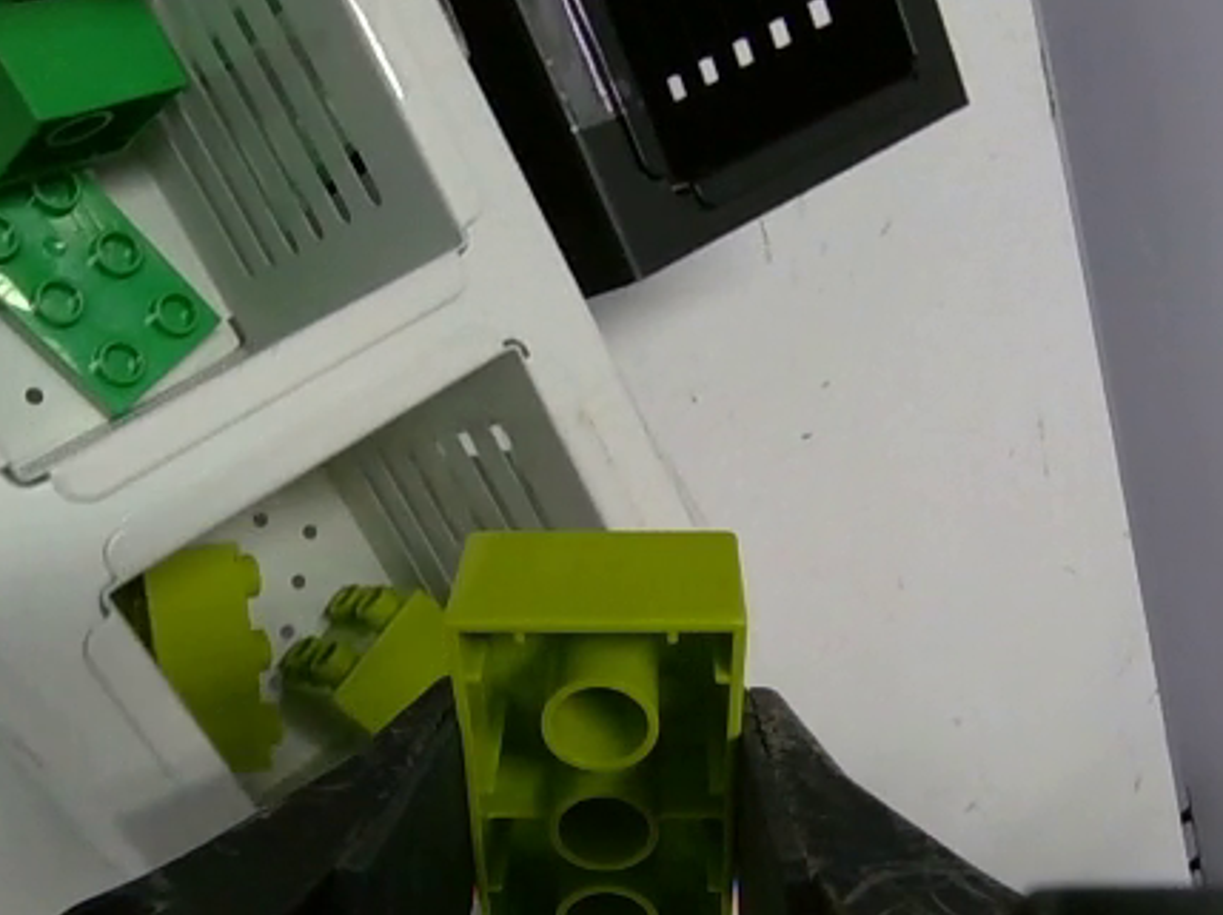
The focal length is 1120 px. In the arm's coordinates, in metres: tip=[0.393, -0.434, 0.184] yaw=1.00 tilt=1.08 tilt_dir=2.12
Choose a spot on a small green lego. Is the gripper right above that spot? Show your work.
Small green lego: pixel (597, 642)
Going straight down, the gripper lands at: (608, 709)
Gap right in the image ≈ -0.018 m
Gap up in the image ≈ 0.009 m
Image right, in the arm's axes = (cos(yaw), sin(yaw)) = (cos(1.00), sin(1.00)) = (0.540, 0.841)
Image up, in the arm's axes = (-sin(yaw), cos(yaw)) = (-0.841, 0.540)
Move = gap right * image right + gap up * image up = -0.018 * (0.540, 0.841) + 0.009 * (-0.841, 0.540) = (-0.017, -0.010) m
Target = tip + move = (0.393, -0.434) + (-0.017, -0.010) = (0.376, -0.444) m
Distance to move = sqrt((-0.017)^2 + (-0.010)^2) = 0.01972 m
Lined up (within 0.02 m)? 0.01972 < 0.02, so yes
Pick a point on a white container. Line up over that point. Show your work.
White container: pixel (414, 389)
Going straight down, the gripper lands at: (608, 709)
Gap right in the image ≈ -0.011 m
Gap up in the image ≈ 0.047 m
Image right, in the arm's axes = (cos(yaw), sin(yaw)) = (cos(1.00), sin(1.00)) = (0.540, 0.841)
Image up, in the arm's axes = (-sin(yaw), cos(yaw)) = (-0.841, 0.540)
Move = gap right * image right + gap up * image up = -0.011 * (0.540, 0.841) + 0.047 * (-0.841, 0.540) = (-0.045, 0.016) m
Target = tip + move = (0.393, -0.434) + (-0.045, 0.016) = (0.348, -0.418) m
Distance to move = sqrt((-0.045)^2 + 0.016^2) = 0.048 m
Lined up before moving (within 0.02 m)? 0.048 >= 0.02, so no
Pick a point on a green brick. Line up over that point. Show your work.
Green brick: pixel (47, 252)
Going straight down, the gripper lands at: (608, 709)
Gap right in the image ≈ -0.046 m
Gap up in the image ≈ 0.086 m
Image right, in the arm's axes = (cos(yaw), sin(yaw)) = (cos(1.00), sin(1.00)) = (0.540, 0.841)
Image up, in the arm's axes = (-sin(yaw), cos(yaw)) = (-0.841, 0.540)
Move = gap right * image right + gap up * image up = -0.046 * (0.540, 0.841) + 0.086 * (-0.841, 0.540) = (-0.097, 0.008) m
Target = tip + move = (0.393, -0.434) + (-0.097, 0.008) = (0.296, -0.426) m
Distance to move = sqrt((-0.097)^2 + 0.008^2) = 0.097 m
Lined up before moving (within 0.02 m)? 0.097 >= 0.02, so no
